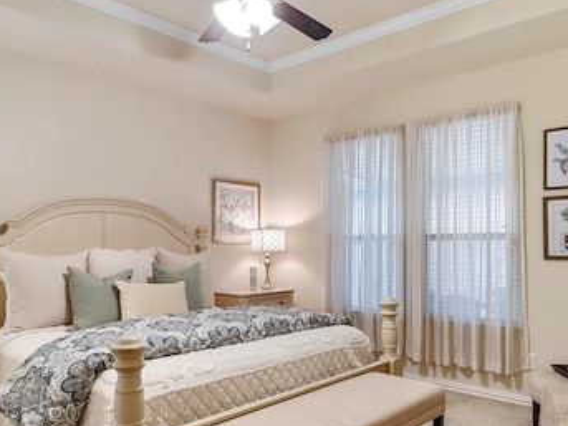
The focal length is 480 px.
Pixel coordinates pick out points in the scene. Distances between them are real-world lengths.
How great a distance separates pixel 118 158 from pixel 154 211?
0.53m

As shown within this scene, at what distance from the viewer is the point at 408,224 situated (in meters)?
4.14

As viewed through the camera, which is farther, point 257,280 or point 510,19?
point 257,280

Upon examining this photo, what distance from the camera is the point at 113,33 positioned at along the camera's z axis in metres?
3.43

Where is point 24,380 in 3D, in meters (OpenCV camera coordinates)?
(-1.15, 0.75, 2.15)

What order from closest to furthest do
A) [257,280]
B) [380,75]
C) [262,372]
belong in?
1. [262,372]
2. [380,75]
3. [257,280]

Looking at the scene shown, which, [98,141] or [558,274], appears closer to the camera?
[558,274]

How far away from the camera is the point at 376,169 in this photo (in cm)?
438

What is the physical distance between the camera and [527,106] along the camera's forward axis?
11.7 ft

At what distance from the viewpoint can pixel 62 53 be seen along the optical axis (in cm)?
360

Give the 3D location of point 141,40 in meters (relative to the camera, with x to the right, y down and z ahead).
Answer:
(-1.01, -1.22, 3.58)

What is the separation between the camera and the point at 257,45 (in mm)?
4060

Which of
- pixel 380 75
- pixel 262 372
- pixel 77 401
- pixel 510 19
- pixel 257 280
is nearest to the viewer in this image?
pixel 77 401

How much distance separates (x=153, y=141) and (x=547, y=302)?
3.48 meters

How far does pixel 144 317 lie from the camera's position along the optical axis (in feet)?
9.89

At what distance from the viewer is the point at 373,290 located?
14.3ft

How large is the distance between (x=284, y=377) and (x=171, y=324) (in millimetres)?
659

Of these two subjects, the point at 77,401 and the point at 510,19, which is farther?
the point at 510,19

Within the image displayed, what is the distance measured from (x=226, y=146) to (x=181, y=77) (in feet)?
3.39

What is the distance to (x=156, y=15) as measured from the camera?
3586mm

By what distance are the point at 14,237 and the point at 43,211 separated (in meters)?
0.28

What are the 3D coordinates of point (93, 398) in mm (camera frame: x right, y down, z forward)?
(-765, 752, 1934)

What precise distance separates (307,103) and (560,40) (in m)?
2.20
